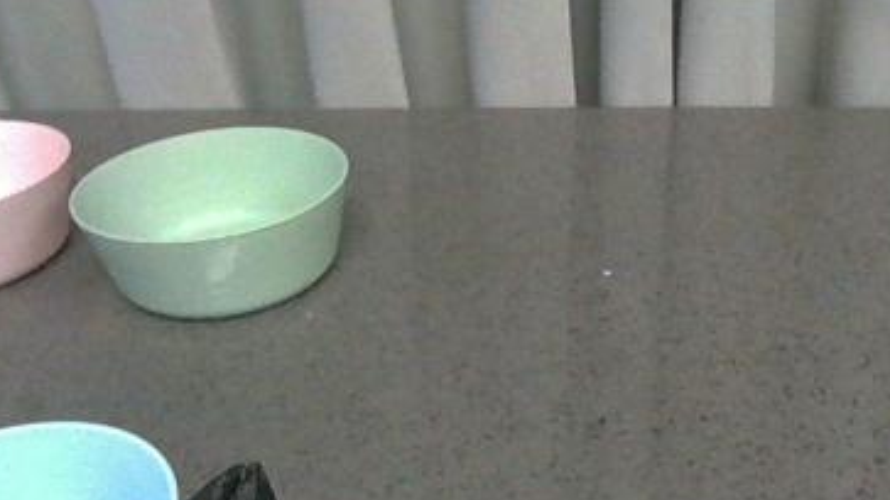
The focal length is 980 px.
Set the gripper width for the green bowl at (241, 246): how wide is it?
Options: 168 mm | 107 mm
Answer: 107 mm
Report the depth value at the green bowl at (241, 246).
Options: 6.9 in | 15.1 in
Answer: 15.1 in
